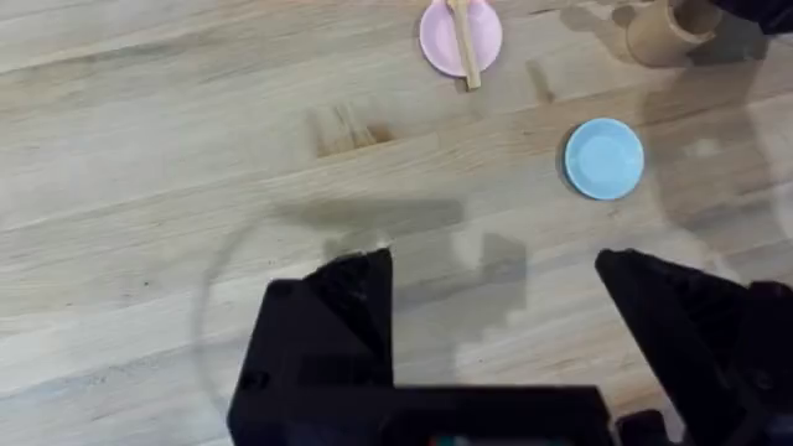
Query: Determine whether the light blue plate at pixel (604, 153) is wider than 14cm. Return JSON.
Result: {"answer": false}
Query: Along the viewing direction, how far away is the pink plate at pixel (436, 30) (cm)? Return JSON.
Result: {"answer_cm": 42.9}
